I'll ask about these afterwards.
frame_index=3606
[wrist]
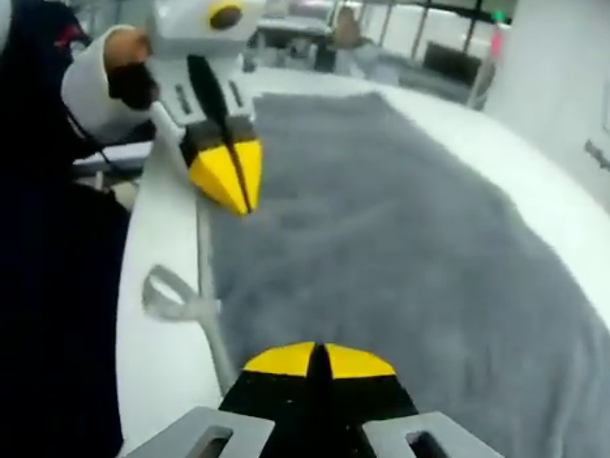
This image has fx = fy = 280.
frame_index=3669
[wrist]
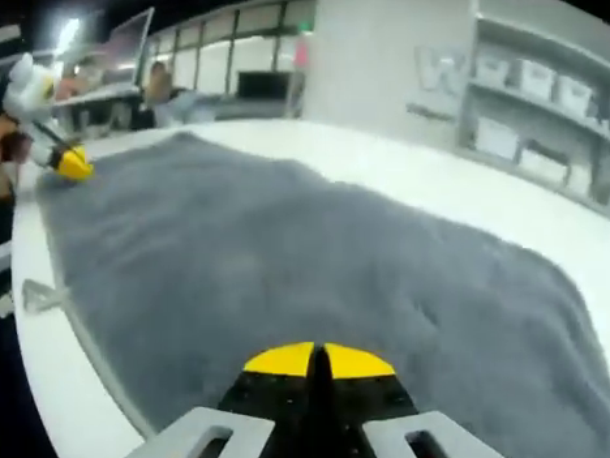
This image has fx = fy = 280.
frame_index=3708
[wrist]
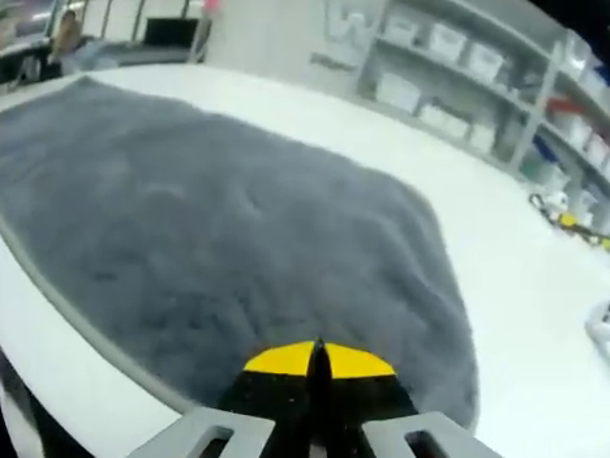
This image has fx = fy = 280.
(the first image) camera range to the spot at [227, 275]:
14.5 centimeters
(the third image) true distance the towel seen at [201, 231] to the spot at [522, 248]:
40.2 centimeters
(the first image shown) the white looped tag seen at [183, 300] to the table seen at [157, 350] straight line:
3.1 centimeters
